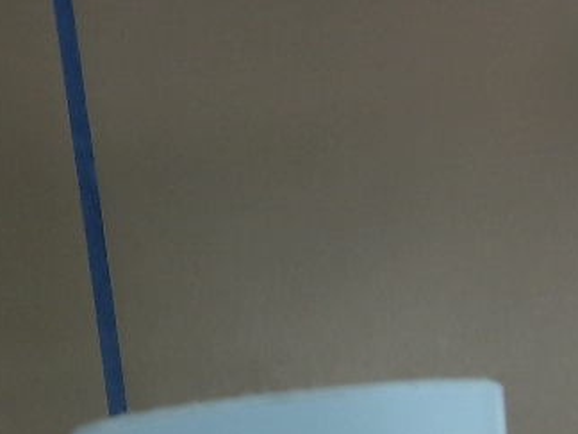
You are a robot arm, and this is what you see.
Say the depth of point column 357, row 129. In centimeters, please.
50 cm

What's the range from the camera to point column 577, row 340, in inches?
22 in

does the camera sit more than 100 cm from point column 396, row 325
no

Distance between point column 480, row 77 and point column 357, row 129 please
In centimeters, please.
10 cm

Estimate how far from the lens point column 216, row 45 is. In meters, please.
0.46 m

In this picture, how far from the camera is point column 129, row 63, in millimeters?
441 mm

